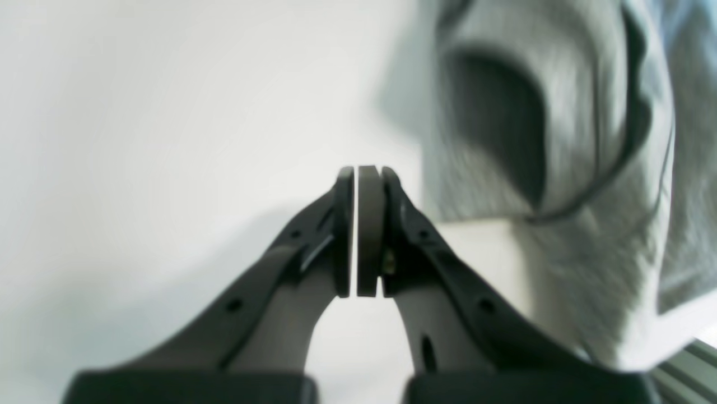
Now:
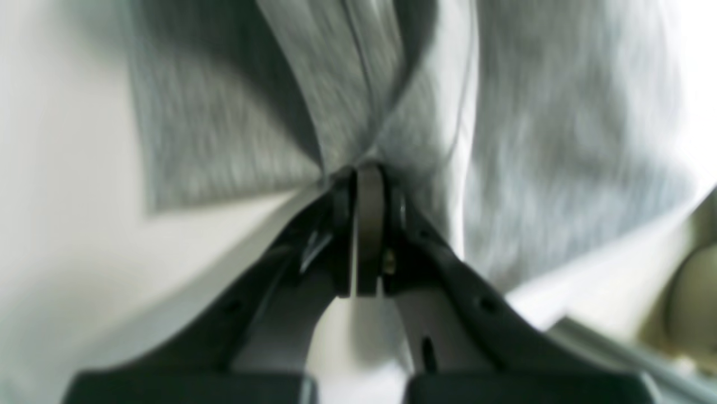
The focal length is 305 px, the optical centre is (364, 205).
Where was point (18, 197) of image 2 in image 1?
[330, 180]
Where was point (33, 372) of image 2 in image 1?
hidden
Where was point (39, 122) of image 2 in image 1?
[349, 133]
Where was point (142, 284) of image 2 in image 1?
hidden
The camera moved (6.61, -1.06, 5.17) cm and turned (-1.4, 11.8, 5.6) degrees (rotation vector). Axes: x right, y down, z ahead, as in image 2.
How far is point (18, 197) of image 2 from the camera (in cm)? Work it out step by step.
In image 1: (330, 180)
Lens distortion: too large to triangulate
Depth ≈ 10.1 cm
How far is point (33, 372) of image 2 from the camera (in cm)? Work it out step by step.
In image 1: hidden, so can't triangulate
Depth ≈ 10.8 cm
